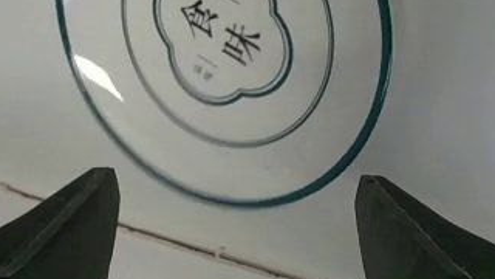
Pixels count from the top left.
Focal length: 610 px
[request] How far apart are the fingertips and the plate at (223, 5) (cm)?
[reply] ~15.2 cm.
